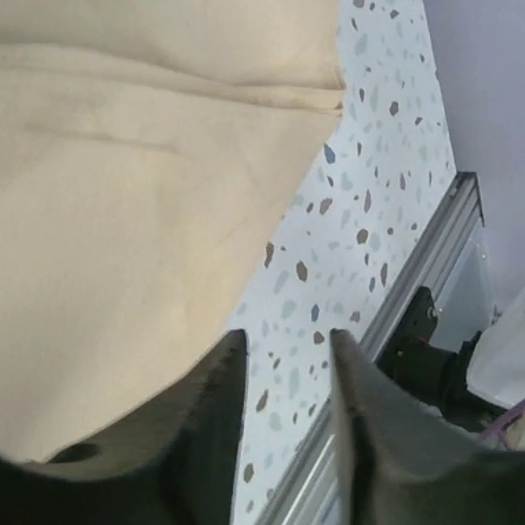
Prompt: aim check on the cloth at [106, 88], tolerance 4.5 cm
Format: JSON
Response: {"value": false}

